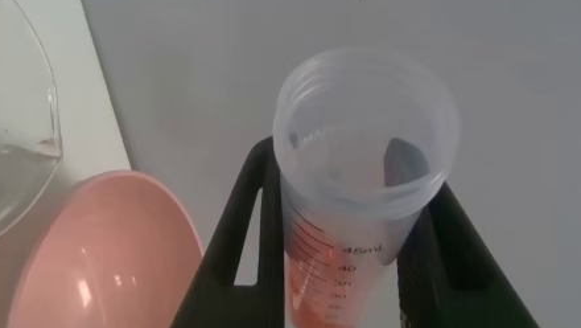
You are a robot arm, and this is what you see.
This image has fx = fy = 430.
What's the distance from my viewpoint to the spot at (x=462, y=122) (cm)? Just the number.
28.0
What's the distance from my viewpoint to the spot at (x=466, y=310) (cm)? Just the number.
7.2
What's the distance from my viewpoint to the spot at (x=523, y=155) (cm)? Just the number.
27.9
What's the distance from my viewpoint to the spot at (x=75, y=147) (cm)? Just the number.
28.4
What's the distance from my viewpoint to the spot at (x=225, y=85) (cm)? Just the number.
30.5
